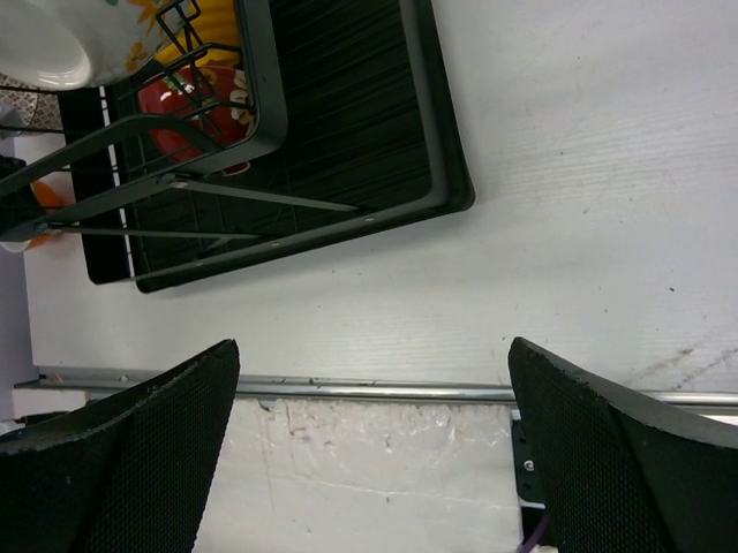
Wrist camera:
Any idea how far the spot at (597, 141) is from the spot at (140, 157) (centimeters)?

about 50.8 centimeters

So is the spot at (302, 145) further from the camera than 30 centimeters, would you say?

yes

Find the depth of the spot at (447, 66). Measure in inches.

about 16.0 inches

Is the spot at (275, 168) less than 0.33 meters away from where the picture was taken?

no

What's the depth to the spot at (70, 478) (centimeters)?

about 6.6 centimeters

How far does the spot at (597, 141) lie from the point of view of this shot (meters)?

about 0.358 meters

